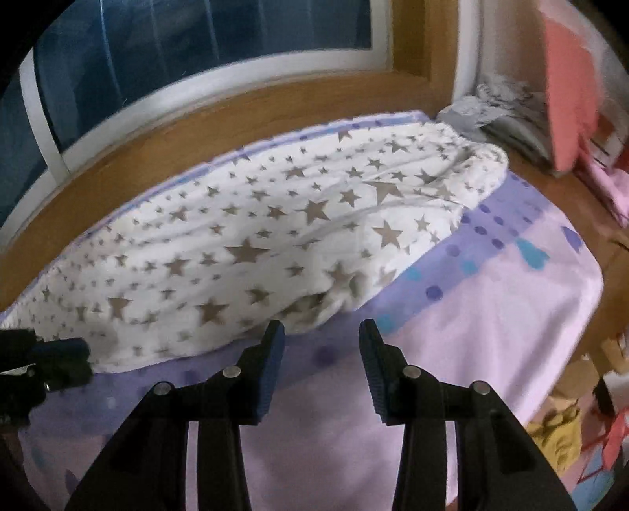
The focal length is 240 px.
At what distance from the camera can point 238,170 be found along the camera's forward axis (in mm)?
263

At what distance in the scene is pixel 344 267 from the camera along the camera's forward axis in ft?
0.514

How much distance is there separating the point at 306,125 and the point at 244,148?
0.104 meters

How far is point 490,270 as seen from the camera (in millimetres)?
159

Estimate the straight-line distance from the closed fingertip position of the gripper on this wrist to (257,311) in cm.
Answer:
4.5

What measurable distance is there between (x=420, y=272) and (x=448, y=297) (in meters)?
0.028

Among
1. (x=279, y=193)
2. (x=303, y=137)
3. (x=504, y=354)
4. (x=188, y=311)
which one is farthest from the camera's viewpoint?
(x=303, y=137)

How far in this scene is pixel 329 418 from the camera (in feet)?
0.368

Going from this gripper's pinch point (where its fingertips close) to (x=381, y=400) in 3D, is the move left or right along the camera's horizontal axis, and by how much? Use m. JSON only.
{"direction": "right", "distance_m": 0.021}

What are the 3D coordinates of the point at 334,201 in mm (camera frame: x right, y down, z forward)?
(15, -56, 213)

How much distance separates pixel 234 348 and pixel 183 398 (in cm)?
8.2

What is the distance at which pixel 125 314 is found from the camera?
157mm

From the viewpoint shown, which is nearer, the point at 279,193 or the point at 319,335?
the point at 319,335

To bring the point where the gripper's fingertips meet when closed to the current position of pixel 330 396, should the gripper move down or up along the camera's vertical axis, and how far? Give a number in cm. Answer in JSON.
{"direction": "down", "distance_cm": 3.7}

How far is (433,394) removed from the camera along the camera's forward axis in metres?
0.063

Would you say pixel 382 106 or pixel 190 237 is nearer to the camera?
pixel 190 237

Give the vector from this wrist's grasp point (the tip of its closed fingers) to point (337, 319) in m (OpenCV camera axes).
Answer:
(0.011, -0.001, 0.020)

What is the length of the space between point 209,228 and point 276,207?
6.6cm

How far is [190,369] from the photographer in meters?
0.134

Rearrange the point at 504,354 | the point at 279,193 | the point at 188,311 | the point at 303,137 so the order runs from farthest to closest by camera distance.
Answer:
1. the point at 303,137
2. the point at 279,193
3. the point at 188,311
4. the point at 504,354

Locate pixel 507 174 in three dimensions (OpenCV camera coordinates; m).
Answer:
(0.268, -0.126, 0.246)

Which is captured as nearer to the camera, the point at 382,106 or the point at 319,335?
the point at 319,335

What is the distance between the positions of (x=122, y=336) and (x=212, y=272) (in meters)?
0.099

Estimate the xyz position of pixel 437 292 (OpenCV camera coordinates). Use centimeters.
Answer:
(8.4, 2.0, 15.3)

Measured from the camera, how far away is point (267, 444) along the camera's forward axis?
4.09 inches

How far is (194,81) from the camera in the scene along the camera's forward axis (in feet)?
0.933

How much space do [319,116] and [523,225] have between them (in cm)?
32.0
